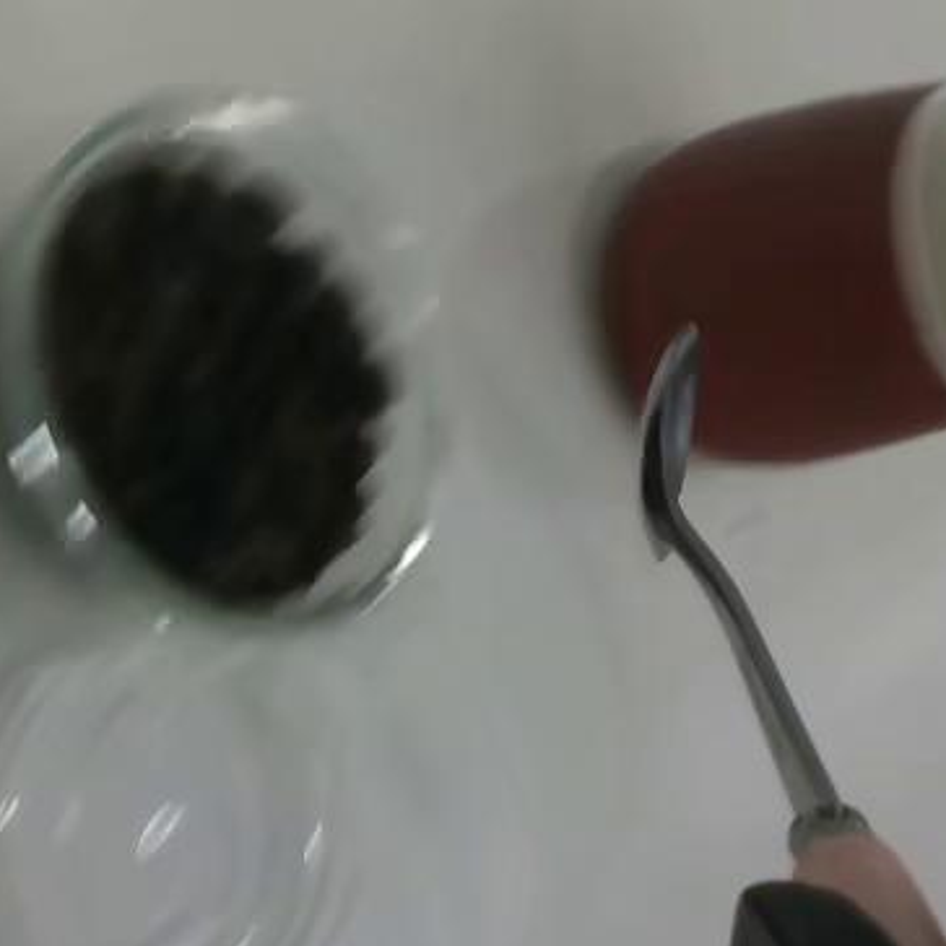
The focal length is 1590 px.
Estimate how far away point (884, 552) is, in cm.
51.3
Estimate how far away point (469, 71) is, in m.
0.400
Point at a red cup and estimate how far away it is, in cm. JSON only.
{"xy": [853, 248], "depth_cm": 36.7}
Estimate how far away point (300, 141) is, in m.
0.262
